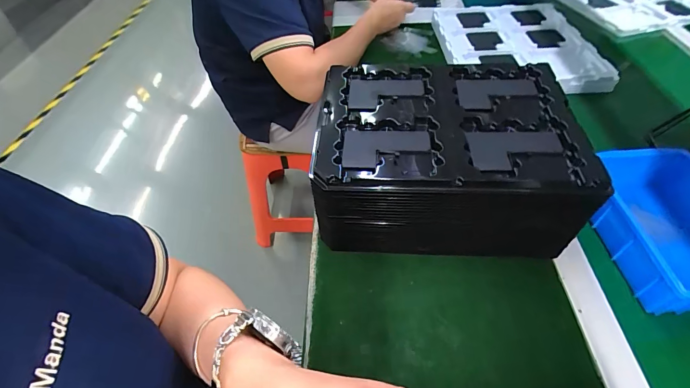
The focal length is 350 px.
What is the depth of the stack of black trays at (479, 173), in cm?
44.7
